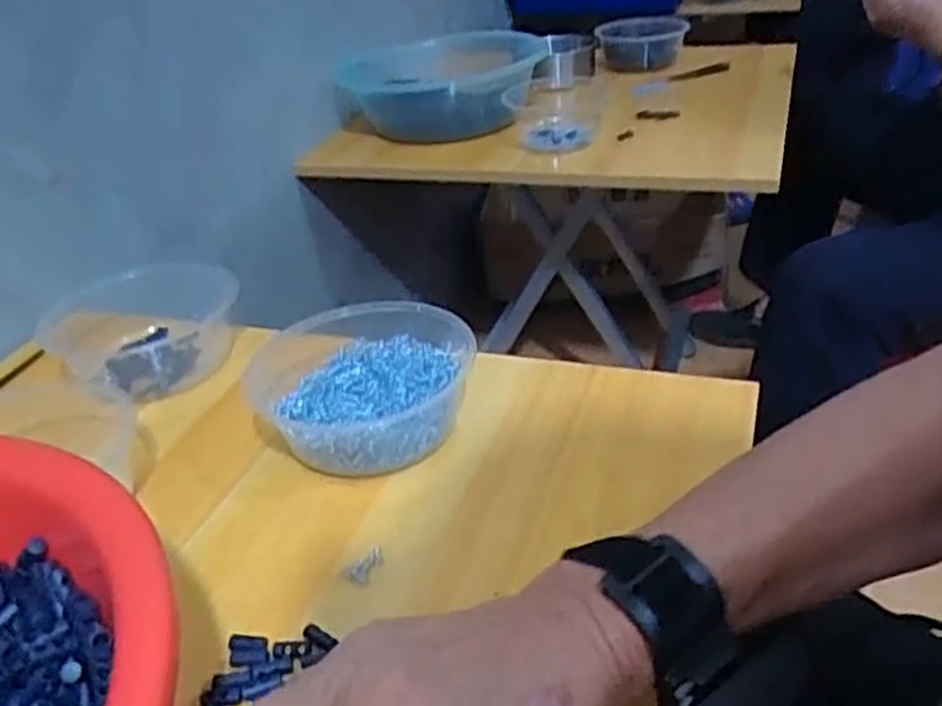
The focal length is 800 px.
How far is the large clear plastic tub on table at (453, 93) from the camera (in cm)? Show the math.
Edges: (336, 89), (545, 56)
Actual size ≈ 30.7 cm
Size in the image = √((545 - 336)² + (89 - 56)²) = 212 px
Depth = focal length × actual size / size in the image = 800 × 30.7 / 212 = 115.8 cm
